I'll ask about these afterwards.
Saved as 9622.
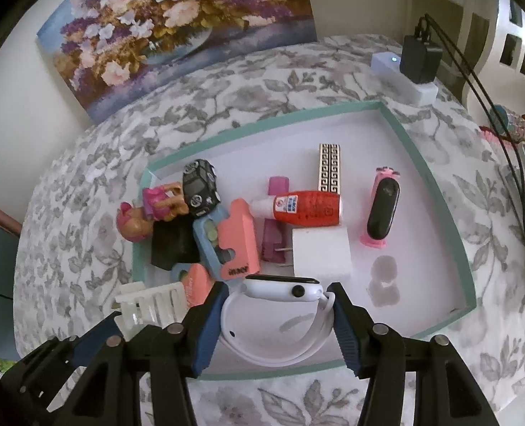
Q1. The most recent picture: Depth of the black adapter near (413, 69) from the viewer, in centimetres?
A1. Approx. 19.4 cm

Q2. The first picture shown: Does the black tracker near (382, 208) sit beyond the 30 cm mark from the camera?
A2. Nope

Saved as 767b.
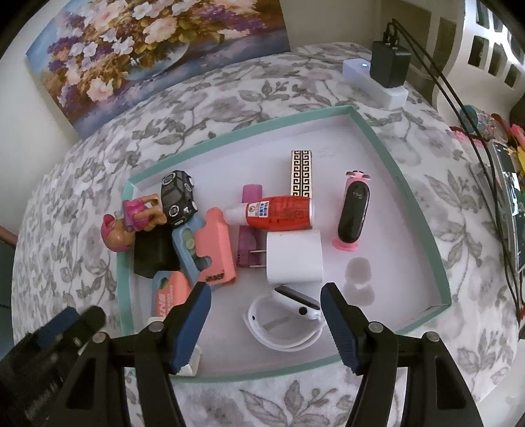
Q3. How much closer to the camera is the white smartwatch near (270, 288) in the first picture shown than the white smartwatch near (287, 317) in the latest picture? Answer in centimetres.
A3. 6.3 cm

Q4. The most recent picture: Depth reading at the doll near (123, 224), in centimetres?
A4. Approx. 16.8 cm

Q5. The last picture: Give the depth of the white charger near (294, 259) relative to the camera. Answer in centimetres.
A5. Approx. 15.0 cm

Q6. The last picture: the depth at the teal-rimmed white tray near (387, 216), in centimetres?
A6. Approx. 17.4 cm

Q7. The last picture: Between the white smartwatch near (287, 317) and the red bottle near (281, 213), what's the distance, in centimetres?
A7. Approx. 8.5 cm

